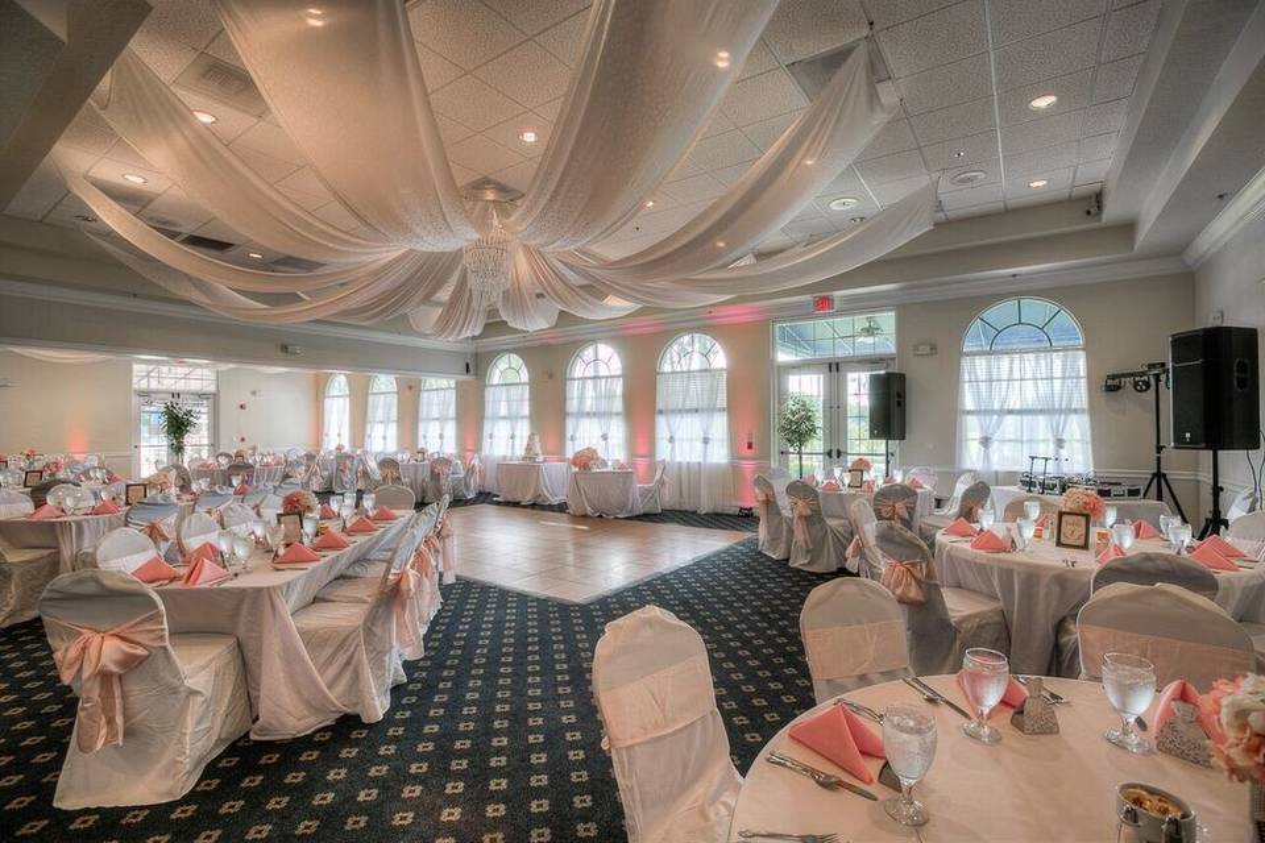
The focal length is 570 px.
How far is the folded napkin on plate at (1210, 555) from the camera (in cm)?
289.8
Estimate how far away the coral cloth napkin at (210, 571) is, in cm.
283.6
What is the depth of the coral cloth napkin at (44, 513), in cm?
484.4
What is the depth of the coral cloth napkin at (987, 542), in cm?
333.4
